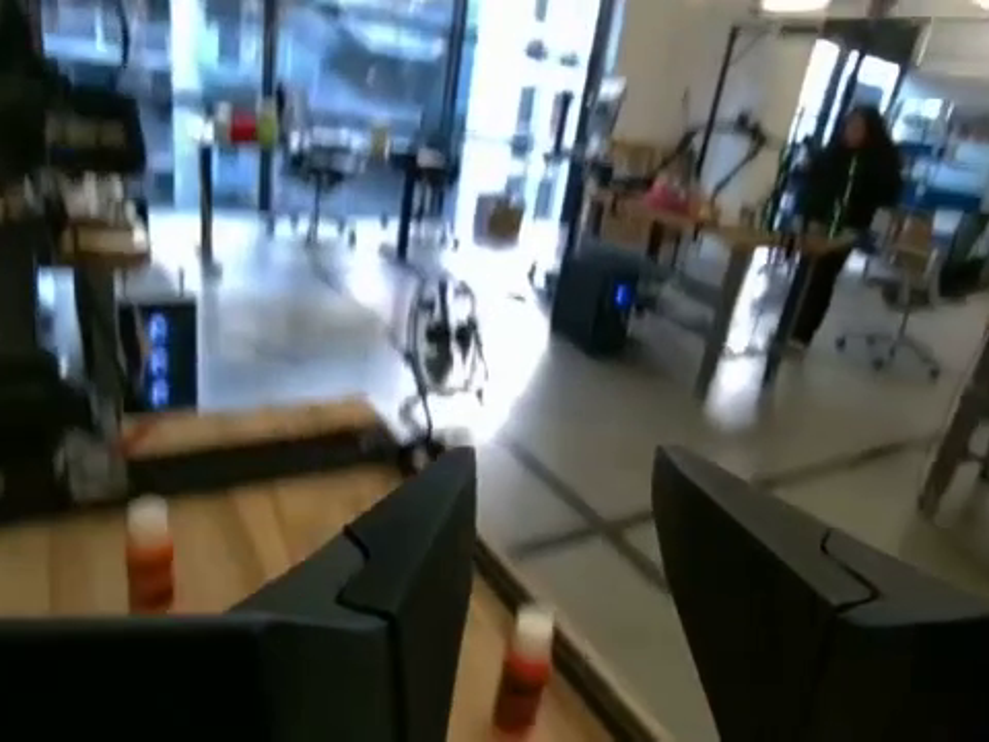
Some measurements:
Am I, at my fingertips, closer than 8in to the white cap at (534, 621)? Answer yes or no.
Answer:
no
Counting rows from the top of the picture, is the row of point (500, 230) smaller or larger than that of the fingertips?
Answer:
smaller
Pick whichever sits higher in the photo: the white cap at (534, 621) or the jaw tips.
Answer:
the jaw tips
